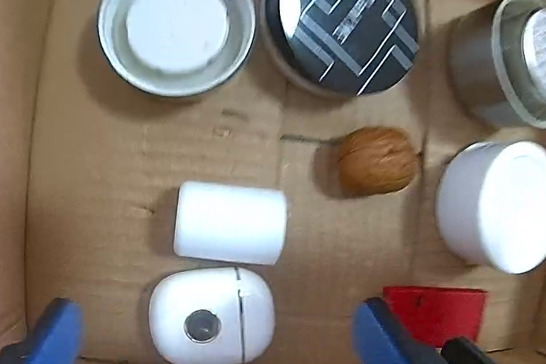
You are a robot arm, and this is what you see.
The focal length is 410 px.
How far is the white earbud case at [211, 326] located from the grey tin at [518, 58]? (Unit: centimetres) 18 centimetres
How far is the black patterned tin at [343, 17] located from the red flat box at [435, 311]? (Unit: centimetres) 15 centimetres
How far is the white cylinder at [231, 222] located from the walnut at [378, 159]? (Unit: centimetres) 7 centimetres
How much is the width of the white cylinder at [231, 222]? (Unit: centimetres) 3 centimetres
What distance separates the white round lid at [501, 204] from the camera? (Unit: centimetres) 16 centimetres
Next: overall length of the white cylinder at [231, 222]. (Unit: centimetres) 4 centimetres
